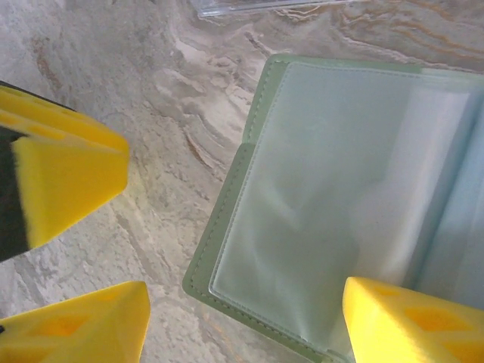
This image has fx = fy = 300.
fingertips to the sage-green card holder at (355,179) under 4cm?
No.
